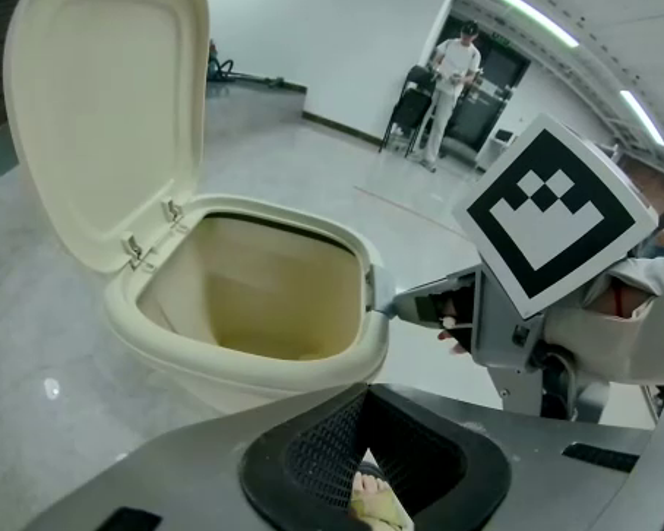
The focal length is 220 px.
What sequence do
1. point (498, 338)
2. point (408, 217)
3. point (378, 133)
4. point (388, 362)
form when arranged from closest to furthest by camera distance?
point (498, 338)
point (388, 362)
point (408, 217)
point (378, 133)

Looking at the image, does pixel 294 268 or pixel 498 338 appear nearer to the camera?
pixel 498 338

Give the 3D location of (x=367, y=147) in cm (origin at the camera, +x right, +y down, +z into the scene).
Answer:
(35.0, -124.8, 215.5)

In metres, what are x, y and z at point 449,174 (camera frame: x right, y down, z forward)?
(1.448, -1.168, 2.443)

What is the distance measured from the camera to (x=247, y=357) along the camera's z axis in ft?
0.47

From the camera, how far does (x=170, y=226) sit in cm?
21.4

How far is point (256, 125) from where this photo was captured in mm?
1698

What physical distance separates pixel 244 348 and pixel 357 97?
102.18 inches

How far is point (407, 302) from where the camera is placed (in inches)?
6.74

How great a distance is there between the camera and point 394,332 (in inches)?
25.43

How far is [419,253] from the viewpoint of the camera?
0.99 meters

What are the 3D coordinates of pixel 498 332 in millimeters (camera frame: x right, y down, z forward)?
(94, 38, 102)

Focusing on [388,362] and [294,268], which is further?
[388,362]

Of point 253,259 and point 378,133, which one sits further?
point 378,133

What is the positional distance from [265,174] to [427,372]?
119.0cm

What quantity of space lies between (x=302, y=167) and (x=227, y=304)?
1163 millimetres

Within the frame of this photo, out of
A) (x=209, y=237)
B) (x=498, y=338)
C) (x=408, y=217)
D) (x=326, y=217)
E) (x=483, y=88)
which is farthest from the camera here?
(x=483, y=88)

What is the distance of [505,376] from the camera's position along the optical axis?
10.9cm

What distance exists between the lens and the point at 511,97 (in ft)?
9.26

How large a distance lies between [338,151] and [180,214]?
181.4 cm

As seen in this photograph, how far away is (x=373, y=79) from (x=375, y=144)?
0.70 m

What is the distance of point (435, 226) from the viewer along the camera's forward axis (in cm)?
125.6

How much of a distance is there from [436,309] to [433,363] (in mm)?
582
